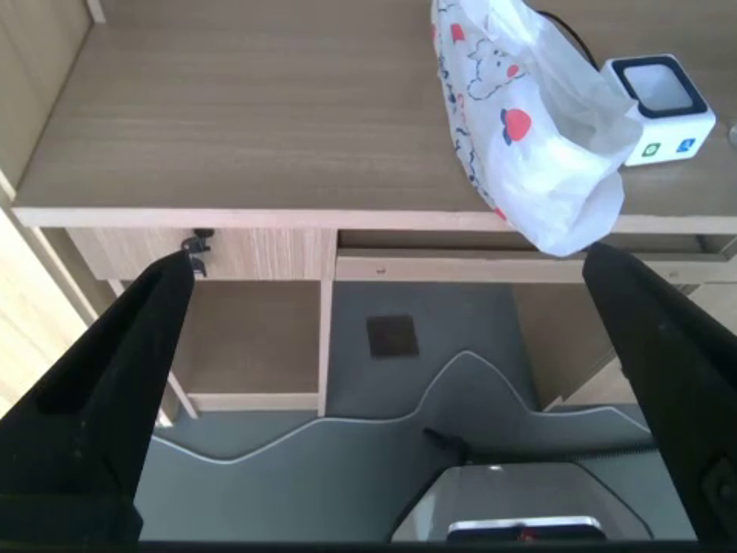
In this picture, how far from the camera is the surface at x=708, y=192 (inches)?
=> Roughly 23.0 inches.
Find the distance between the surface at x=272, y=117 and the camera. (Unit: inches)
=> Roughly 22.3 inches.
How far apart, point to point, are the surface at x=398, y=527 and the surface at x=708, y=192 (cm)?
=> Roughly 73.4 centimeters.
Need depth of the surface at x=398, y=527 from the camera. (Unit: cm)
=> Roughly 93.2 centimeters.
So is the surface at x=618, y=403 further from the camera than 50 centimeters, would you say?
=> Yes.
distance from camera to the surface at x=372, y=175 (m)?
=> Roughly 0.530 meters.
